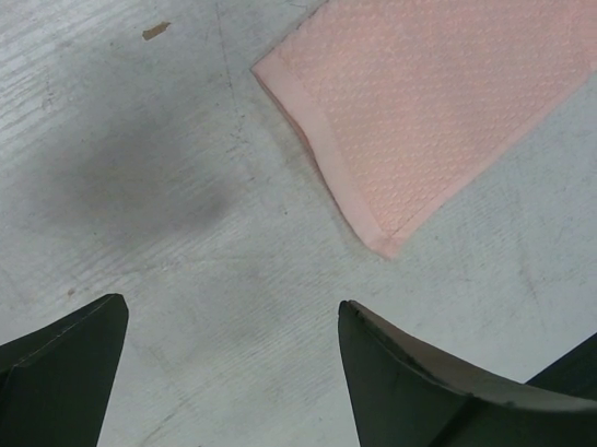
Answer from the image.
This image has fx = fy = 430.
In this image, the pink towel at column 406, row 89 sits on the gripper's right.
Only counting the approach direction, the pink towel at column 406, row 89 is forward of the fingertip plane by 4.9 inches.
